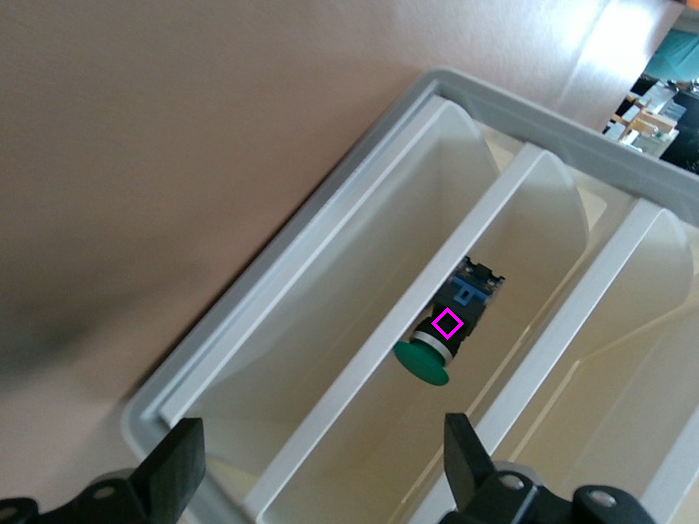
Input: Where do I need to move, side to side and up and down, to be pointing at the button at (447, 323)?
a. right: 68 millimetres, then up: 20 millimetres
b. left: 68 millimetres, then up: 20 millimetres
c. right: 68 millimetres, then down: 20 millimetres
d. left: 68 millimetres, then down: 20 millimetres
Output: a.
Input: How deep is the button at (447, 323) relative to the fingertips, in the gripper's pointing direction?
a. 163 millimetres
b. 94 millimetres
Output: b.
